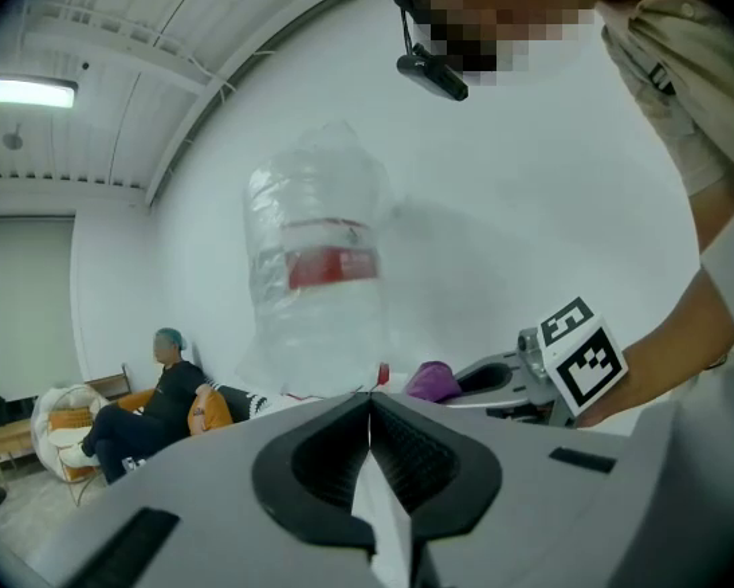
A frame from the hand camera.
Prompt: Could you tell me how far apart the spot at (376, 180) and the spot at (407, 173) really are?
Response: ~18.6 centimetres

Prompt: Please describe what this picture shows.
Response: A wide-angle view from a gripper shows a clear plastic package with a red label in front of a white wall, a person at the right beside another gripper bearing black-and-white markers, and a person seated on an orange couch in the background.

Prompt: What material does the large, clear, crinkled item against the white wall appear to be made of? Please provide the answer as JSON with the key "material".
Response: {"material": "plastic"}

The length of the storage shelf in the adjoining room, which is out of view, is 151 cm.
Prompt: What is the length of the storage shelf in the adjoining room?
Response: 151 cm

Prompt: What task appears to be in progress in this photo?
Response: Handling a plastic bag with grippers

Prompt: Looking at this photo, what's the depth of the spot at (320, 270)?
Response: ~28.7 centimetres

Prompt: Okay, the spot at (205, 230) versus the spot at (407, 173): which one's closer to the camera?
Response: the spot at (407, 173)

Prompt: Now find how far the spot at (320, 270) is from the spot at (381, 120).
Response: ~59.7 centimetres

